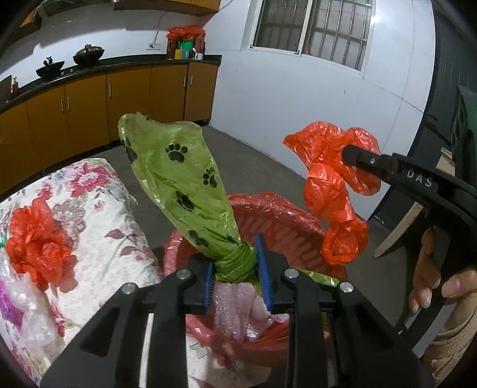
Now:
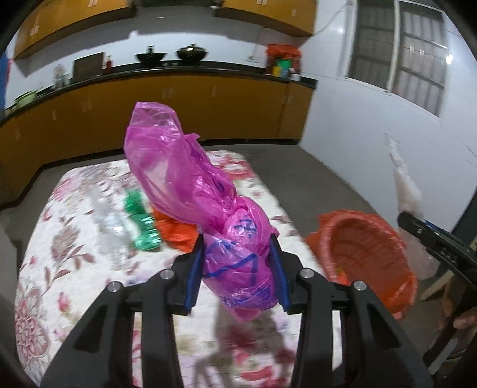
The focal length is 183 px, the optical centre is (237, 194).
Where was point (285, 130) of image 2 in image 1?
[191, 112]
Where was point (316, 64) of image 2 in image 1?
[220, 39]
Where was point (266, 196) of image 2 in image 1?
[107, 206]
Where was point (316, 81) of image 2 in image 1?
[221, 56]
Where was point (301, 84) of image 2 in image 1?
[204, 62]
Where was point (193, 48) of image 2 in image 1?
[86, 49]
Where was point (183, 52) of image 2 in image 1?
[79, 56]
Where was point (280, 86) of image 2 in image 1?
[180, 68]
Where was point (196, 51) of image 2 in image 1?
[90, 51]
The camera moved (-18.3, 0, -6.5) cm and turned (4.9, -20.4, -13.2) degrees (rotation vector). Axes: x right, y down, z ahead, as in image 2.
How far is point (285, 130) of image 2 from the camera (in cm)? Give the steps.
Same point in image 1: (191, 112)
Lens distortion: too large to triangulate
Depth by eye: about 193.0 cm
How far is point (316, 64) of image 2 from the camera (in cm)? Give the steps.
Same point in image 1: (220, 39)
Lens distortion: too large to triangulate
Depth by eye: about 155.0 cm
